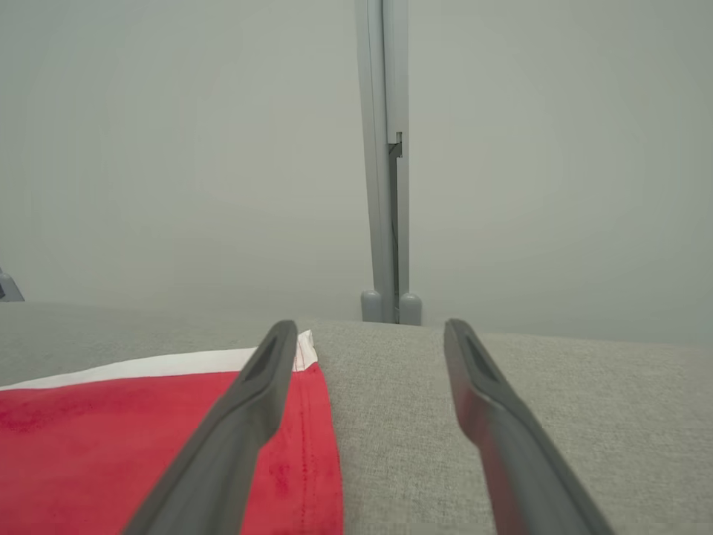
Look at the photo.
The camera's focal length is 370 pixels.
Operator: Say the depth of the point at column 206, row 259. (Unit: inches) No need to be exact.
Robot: 29 inches
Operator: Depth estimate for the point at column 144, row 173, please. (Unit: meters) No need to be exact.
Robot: 0.70 meters
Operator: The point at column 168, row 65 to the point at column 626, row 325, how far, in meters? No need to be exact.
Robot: 0.84 meters
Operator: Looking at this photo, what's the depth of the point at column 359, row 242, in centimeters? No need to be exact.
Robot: 65 centimeters
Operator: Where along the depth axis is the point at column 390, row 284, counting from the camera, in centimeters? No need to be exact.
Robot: 67 centimeters
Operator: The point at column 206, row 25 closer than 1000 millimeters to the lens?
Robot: Yes
